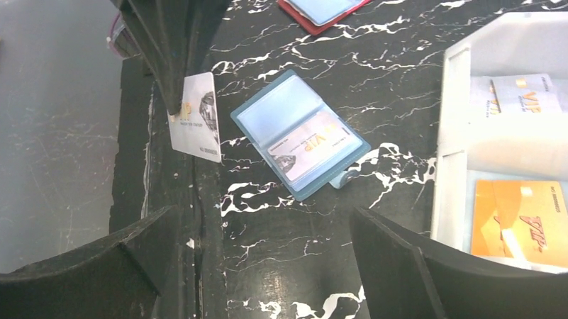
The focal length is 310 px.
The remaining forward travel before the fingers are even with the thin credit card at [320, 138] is 7.1 inches.
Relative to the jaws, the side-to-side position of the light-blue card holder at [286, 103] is 1.2 inches to the right.
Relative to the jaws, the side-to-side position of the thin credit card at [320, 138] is 2.6 inches to the right.
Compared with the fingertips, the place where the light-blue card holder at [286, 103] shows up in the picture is higher.
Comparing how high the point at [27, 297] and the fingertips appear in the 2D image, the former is lower.
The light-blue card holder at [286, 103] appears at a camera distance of 15.5 inches.
